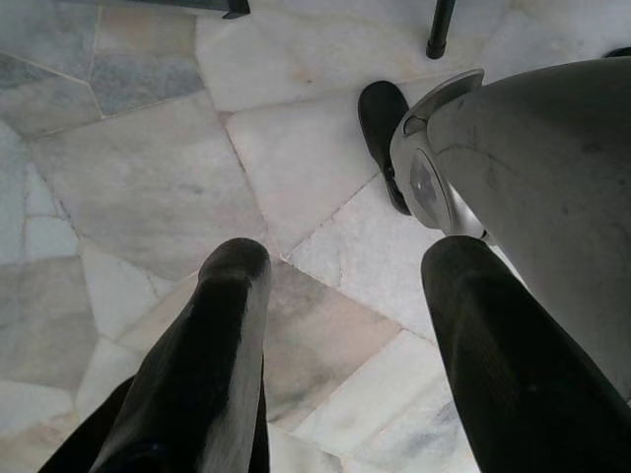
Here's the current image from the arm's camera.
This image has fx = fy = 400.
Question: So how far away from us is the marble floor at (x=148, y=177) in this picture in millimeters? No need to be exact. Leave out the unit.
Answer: 632

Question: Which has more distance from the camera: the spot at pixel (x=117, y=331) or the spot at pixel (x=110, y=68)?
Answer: spot at pixel (x=117, y=331)

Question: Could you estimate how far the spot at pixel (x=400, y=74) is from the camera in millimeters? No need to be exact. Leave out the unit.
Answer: 556

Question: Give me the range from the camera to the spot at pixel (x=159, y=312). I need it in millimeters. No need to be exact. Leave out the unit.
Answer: 711

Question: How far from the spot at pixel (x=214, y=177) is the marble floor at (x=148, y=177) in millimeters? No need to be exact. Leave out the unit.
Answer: 109

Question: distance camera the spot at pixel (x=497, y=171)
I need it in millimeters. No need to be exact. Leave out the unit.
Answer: 148

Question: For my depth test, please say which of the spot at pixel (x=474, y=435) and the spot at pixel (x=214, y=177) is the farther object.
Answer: spot at pixel (x=214, y=177)

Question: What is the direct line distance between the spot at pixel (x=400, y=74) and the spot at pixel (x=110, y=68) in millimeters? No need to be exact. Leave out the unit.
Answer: 427

